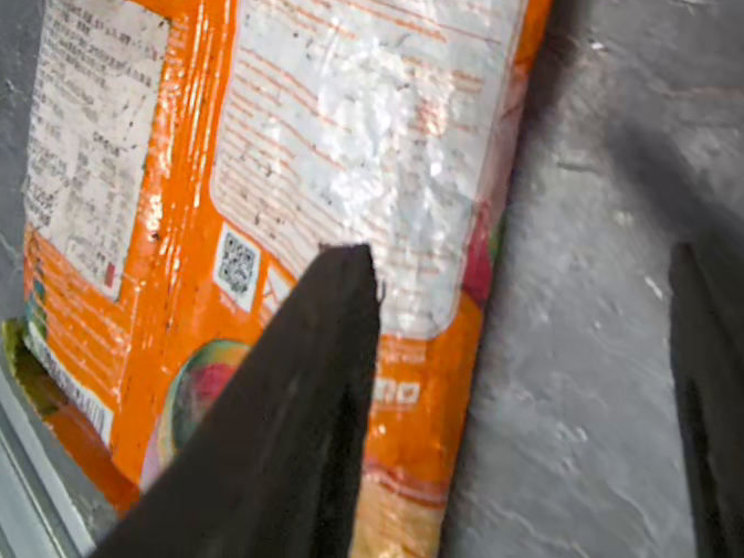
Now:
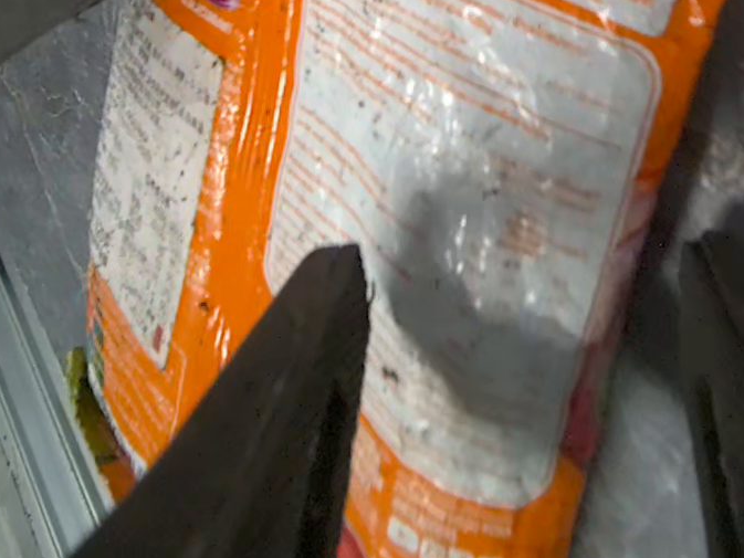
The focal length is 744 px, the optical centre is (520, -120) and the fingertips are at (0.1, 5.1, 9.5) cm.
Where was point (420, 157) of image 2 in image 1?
[346, 67]
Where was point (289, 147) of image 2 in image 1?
[231, 84]
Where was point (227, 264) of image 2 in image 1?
[177, 197]
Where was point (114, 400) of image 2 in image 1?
[60, 346]
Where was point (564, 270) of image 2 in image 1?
[460, 142]
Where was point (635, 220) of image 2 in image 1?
[512, 99]
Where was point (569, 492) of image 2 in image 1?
[471, 324]
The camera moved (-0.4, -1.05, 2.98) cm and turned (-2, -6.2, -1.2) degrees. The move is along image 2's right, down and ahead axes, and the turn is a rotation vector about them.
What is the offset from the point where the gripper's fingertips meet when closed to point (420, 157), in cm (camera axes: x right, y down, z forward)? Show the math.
In image 1: (346, 67)
Lens distortion: small
Without the rotation = (346, 67) rotated by (2, 6.2, 1.2) degrees = (427, 34)
Disparity in y = 34 - 157 = -123 px
Pixels from centre = 34 - (-120) = 154 px
Depth = (focal length * move down - pixels from centre * move ahead) / disparity = (744 * (-1.05) - 154 * 2.98) / (-123) = (-781.2 - 458.92) / (-123) = -1240.12 / (-123) = 10.1 cm
Right of the camera ≈ -1.4 cm
Down from the camera ≈ 3.5 cm
From the fingertips = (right, down, depth) - fingertips = (-1.4, 3.5, 10.1) - (0.1, 5.1, 9.5) = (-1.5, -1.6, 0.6) cm
Between the fingers? maybe
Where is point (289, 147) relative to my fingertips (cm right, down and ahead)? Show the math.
In image 1: (231, 84)
Lens distortion: small
Without the rotation = (231, 84) rotated by (2, 6.2, 1.2) degrees = (319, 45)
Disparity in y = 45 - 147 = -102 px
Pixels from centre = 45 - (-120) = 165 px
Depth = (focal length * move down - pixels from centre * move ahead) / disparity = (744 * (-1.05) - 165 * 2.98) / (-102) = (-781.2 - 491.7) / (-102) = -1272.9 / (-102) = 12.5 cm
Right of the camera ≈ -3.9 cm
Down from the camera ≈ 4.2 cm
From the fingertips = (right, down, depth) - fingertips = (-3.9, 4.2, 12.5) - (0.1, 5.1, 9.5) = (-4.0, -0.9, 3.0) cm
Between the fingers? no
